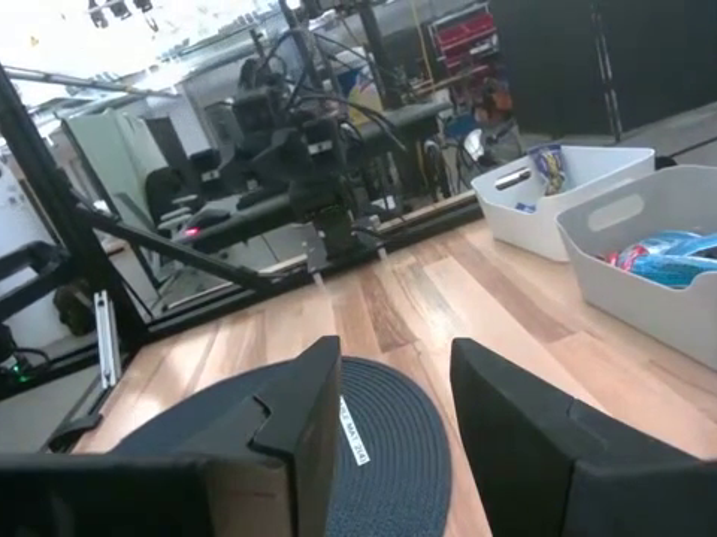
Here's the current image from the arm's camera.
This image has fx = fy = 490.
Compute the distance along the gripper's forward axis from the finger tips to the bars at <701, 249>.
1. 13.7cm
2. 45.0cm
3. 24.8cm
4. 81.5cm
3

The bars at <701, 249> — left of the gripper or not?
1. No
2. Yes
1

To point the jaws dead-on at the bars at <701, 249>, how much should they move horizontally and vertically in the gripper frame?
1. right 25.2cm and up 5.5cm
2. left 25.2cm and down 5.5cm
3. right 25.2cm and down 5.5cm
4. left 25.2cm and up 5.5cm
3

